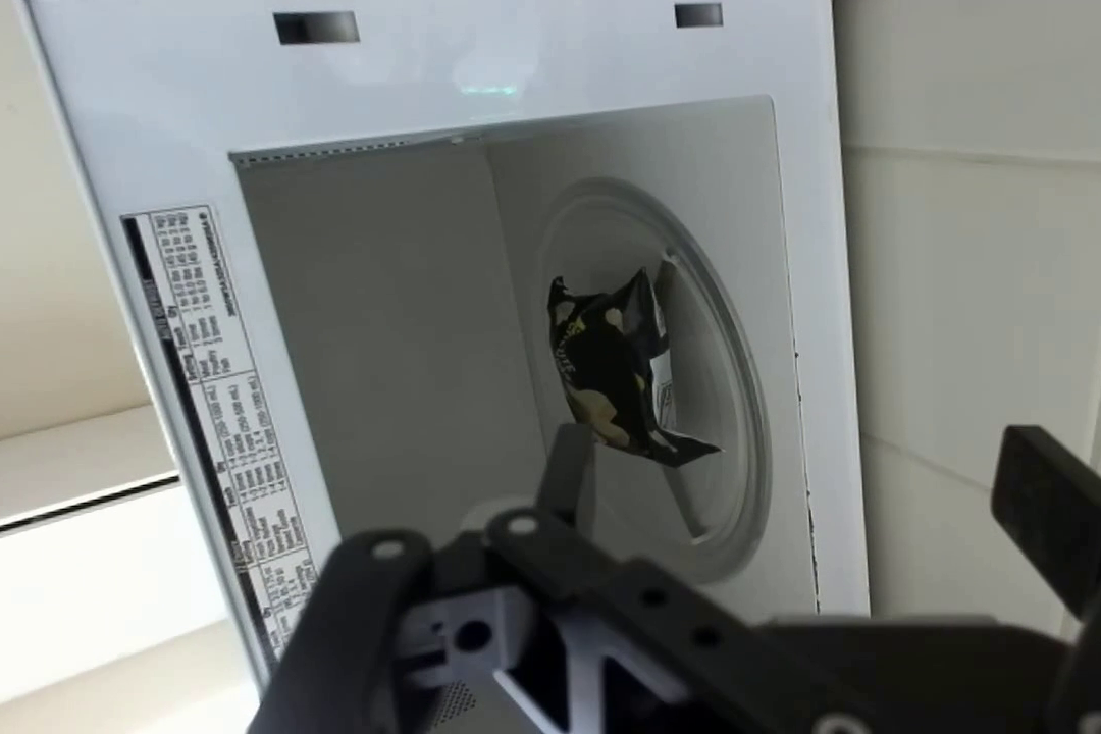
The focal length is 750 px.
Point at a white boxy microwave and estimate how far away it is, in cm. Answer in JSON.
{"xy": [815, 255], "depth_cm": 36.5}
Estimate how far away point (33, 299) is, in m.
1.969
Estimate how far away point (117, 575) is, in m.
1.583
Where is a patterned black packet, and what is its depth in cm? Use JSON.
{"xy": [606, 367], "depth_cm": 43.9}
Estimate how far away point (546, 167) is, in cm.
54.2
